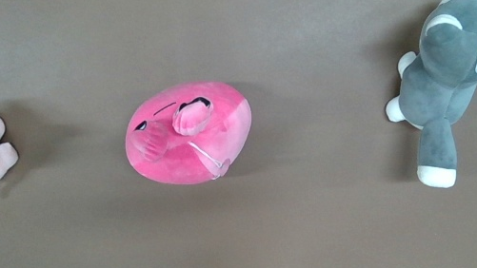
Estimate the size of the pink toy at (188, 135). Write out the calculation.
Real span ~ 14.2 cm
Opposite edges: (188, 83), (188, 183)
Span in pixels = 183 - 83 = 100 px
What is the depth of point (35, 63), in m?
0.599
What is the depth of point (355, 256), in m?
0.674
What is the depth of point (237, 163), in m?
0.636
